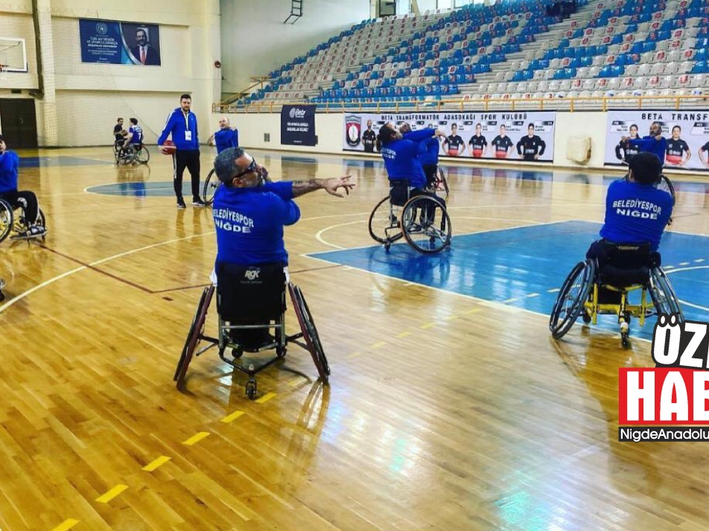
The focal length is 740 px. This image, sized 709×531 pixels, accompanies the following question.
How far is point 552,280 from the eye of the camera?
6.82 meters

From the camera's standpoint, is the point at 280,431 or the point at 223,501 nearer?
the point at 223,501

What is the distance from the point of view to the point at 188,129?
37.8ft

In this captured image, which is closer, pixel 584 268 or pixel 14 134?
pixel 584 268

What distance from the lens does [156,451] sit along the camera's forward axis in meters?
3.36

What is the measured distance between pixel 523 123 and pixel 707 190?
735cm

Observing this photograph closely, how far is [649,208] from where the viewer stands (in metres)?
4.74

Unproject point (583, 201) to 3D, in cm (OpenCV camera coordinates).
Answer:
(392, -110, 1274)

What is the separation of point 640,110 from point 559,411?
16222mm

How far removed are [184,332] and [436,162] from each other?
5.10 meters

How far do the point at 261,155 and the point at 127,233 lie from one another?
54.3ft

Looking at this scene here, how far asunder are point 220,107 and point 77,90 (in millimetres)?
5864

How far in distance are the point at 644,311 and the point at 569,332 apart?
555 mm

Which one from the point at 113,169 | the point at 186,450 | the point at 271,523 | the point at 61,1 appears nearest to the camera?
the point at 271,523

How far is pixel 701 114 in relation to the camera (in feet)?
56.0

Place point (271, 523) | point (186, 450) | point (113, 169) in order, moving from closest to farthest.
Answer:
point (271, 523) < point (186, 450) < point (113, 169)

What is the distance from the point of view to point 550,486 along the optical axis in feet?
10.1

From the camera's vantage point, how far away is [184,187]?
15.2 m

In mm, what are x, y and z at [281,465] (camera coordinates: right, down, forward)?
(-318, 878, 3234)

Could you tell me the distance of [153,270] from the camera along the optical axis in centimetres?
719

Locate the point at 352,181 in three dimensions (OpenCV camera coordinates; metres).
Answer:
(-0.01, -0.49, 4.37)

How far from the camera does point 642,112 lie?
18180 mm

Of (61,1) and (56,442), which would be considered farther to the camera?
(61,1)
